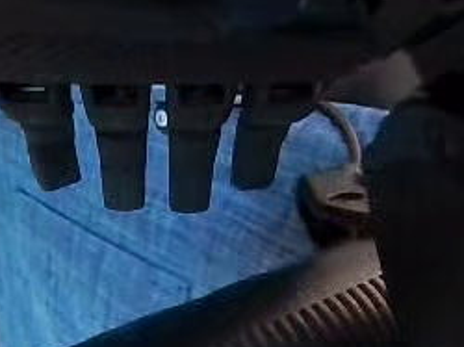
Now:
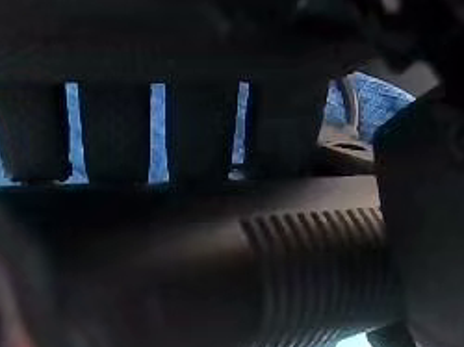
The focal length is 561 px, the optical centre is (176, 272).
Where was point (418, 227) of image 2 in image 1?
on the gripper
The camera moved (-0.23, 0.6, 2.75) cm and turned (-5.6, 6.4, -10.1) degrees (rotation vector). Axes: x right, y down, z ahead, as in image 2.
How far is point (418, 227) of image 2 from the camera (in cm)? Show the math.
Same point in image 1: it moves with the camera, so can't triangulate
Estimated depth ≈ 7.7 cm
